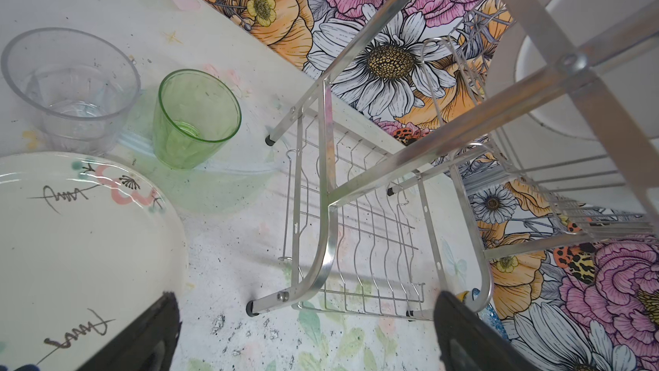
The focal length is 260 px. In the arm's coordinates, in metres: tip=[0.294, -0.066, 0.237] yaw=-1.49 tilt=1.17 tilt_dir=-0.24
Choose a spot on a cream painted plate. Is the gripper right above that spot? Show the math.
Cream painted plate: pixel (67, 247)
Going straight down, the gripper lands at: (159, 337)
Error right in the image ≈ -0.093 m
Error up in the image ≈ 0.062 m
Image right, in the arm's axes = (cos(yaw), sin(yaw)) = (cos(-1.49), sin(-1.49)) = (0.081, -0.997)
Image up, in the arm's axes = (-sin(yaw), cos(yaw)) = (0.997, 0.081)
Move = error right * image right + error up * image up = -0.093 * (0.081, -0.997) + 0.062 * (0.997, 0.081) = (0.054, 0.098) m
Goal = tip + move = (0.294, -0.066) + (0.054, 0.098) = (0.348, 0.032) m
Length of the move = sqrt(0.054^2 + 0.098^2) = 0.112 m
Lined up (within 0.02 m)? 0.112 >= 0.02, so no
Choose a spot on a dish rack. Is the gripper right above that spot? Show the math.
Dish rack: pixel (400, 170)
Going straight down, the gripper lands at: (159, 337)
Error right in the image ≈ 0.080 m
Error up in the image ≈ 0.084 m
Image right, in the arm's axes = (cos(yaw), sin(yaw)) = (cos(-1.49), sin(-1.49)) = (0.081, -0.997)
Image up, in the arm's axes = (-sin(yaw), cos(yaw)) = (0.997, 0.081)
Move = error right * image right + error up * image up = 0.080 * (0.081, -0.997) + 0.084 * (0.997, 0.081) = (0.090, -0.073) m
Goal = tip + move = (0.294, -0.066) + (0.090, -0.073) = (0.384, -0.139) m
Length of the move = sqrt(0.090^2 + (-0.073)^2) = 0.116 m
Lined up (within 0.02 m)? 0.116 >= 0.02, so no
